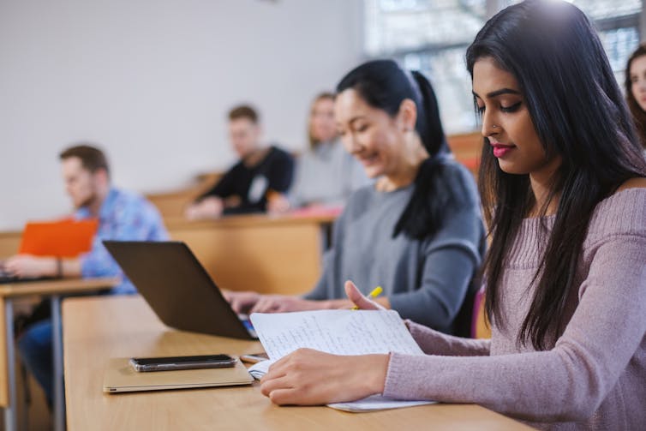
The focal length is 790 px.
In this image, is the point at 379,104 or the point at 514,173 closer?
the point at 514,173

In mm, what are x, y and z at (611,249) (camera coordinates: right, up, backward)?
(327, -39, -893)

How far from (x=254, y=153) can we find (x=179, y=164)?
122 cm

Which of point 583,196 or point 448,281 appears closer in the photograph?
point 583,196

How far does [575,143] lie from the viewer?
971 mm

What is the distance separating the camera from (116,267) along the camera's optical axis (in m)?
3.08

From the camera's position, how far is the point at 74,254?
2.97 m

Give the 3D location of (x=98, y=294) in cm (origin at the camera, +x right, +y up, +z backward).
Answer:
(-84, -30, -294)

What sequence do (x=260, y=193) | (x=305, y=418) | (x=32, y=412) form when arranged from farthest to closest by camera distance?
(x=260, y=193)
(x=32, y=412)
(x=305, y=418)

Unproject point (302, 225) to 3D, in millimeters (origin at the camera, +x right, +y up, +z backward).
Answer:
(-81, -42, -3176)

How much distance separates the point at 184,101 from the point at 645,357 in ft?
16.5

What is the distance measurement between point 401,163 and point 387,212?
0.38 ft

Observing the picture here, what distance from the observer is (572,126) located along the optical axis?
0.96 meters

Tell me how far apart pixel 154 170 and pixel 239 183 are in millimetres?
1130

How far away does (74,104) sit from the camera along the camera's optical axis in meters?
5.15

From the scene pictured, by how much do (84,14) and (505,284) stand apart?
471 cm

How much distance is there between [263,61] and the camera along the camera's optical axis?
19.8ft

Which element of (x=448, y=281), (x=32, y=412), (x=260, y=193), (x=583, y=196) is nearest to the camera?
(x=583, y=196)

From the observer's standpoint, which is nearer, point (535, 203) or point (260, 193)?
point (535, 203)

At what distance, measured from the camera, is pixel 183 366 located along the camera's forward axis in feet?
3.49

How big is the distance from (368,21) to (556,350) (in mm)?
5538

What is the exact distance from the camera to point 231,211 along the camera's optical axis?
4.45 m

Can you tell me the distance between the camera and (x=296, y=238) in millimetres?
3209
